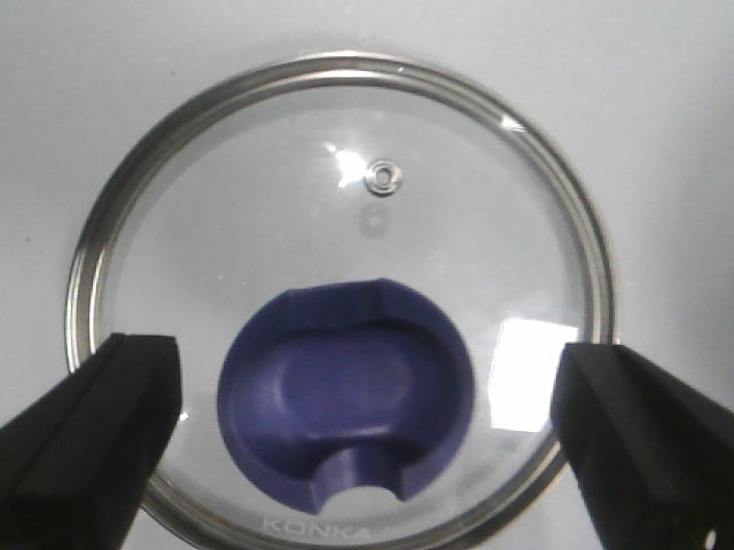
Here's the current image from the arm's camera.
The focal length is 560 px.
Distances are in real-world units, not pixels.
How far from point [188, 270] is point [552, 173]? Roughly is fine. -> From point [552, 173] to point [188, 270] it is 12 cm.
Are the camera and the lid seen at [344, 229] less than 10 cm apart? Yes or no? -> no
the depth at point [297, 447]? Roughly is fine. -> Seen from the camera, point [297, 447] lies at a depth of 14 cm.
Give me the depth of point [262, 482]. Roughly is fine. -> Point [262, 482] sits 13 cm from the camera.
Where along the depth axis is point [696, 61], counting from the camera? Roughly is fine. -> The photo places point [696, 61] at a depth of 18 cm.
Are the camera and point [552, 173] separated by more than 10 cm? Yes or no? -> yes
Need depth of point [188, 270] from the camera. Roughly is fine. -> Point [188, 270] sits 18 cm from the camera.
